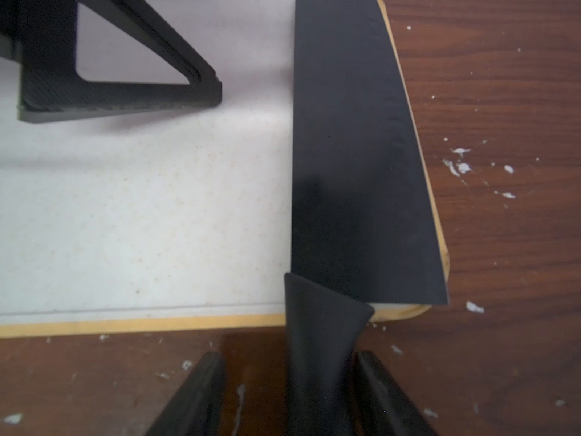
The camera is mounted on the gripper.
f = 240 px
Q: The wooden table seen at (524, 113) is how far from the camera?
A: It's about 15.7 cm away.
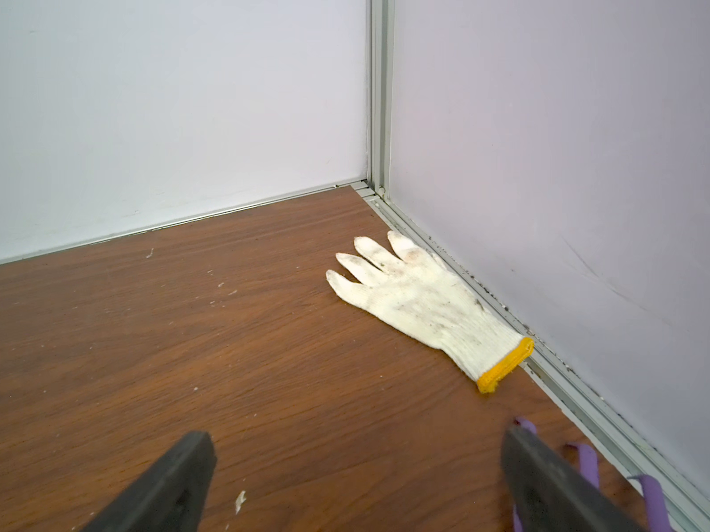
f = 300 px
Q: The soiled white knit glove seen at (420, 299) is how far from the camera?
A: It's about 31.7 cm away.
